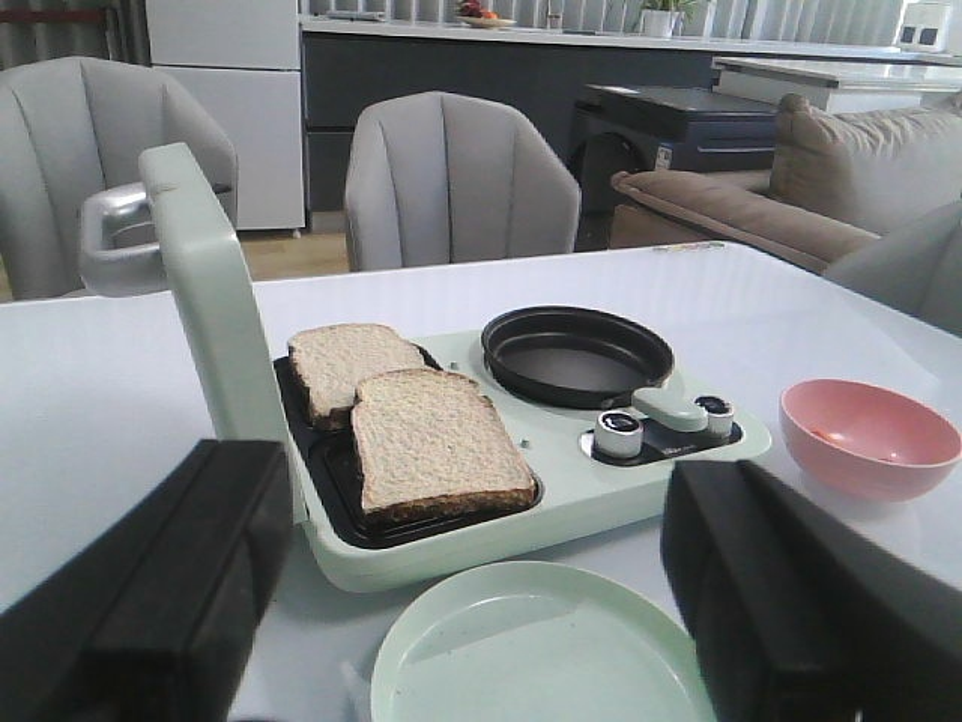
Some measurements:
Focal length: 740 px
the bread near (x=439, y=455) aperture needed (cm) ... 10.3
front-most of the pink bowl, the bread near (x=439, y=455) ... bread
